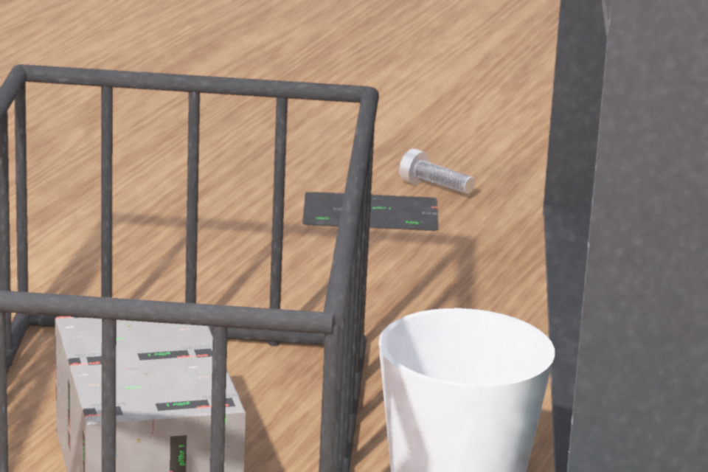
**How much extra distance from the camera does the card at (x=380, y=211) have compared with point (x=706, y=395) (cm)?**
about 44 cm

**For point (x=643, y=243) and the bolt at (x=423, y=169), whose distance to the camera is larger?**
the bolt at (x=423, y=169)

**Does the gap between the lens and the box at (x=145, y=397) exceed 80 cm? (yes/no)**
yes

**60 cm — is point (x=7, y=251) closer than that to the camera? (yes/no)**
no

**Work out which of point (x=3, y=219) and point (x=566, y=211) is closer to the camera.**
point (x=3, y=219)

**closer to camera: point (x=633, y=288) or point (x=577, y=287)?**
point (x=633, y=288)

**How much is the distance from the box at (x=145, y=397) to point (x=643, y=243) (cm)?**
about 25 cm

